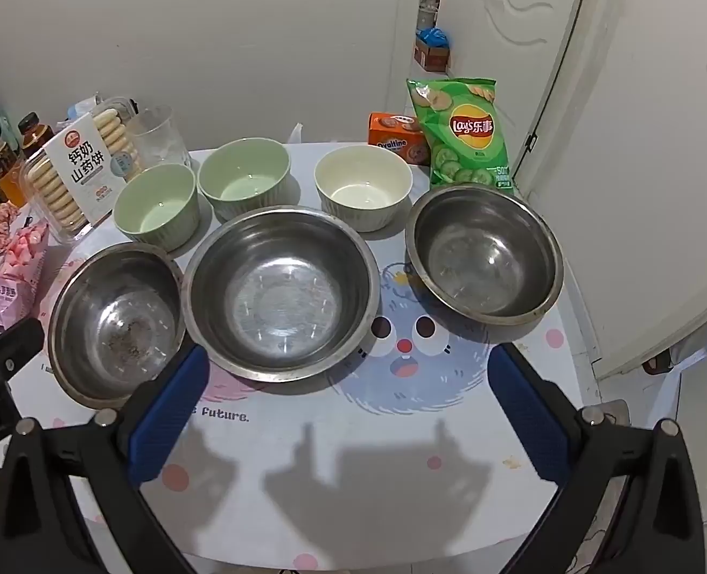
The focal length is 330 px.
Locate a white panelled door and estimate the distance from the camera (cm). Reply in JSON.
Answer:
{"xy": [532, 21], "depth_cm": 90.8}

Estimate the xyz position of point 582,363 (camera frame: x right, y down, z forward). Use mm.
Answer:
(881, 320, 1032)

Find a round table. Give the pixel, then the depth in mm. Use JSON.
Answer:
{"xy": [371, 494], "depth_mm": 252}

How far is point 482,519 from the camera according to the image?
0.237 metres

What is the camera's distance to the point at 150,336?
1.018ft

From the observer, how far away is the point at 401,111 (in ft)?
3.330

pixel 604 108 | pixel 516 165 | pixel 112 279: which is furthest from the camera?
pixel 516 165

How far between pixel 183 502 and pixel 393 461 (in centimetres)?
20.0

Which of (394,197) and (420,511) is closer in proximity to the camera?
(420,511)

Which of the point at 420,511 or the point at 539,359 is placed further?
the point at 539,359

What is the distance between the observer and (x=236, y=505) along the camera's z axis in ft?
0.778

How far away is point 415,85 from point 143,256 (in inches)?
15.05

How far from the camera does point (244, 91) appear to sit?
89.5cm

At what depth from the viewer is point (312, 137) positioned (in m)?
1.085

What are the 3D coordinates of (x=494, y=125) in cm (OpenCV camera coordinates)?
(18.5, -20.6, 36.5)

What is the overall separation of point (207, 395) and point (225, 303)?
9.9 centimetres

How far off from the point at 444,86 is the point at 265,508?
1.647 feet

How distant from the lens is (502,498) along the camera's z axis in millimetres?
247

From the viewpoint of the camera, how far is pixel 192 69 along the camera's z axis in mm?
787
